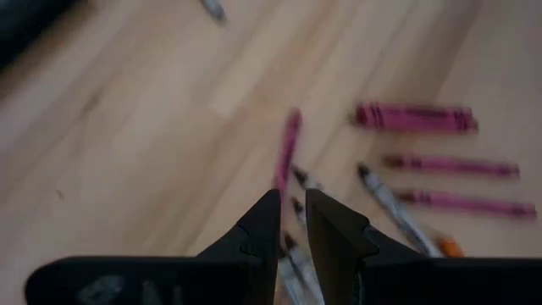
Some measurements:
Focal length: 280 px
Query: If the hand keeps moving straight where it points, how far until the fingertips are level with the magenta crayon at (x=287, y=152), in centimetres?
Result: It's 8.1 centimetres.
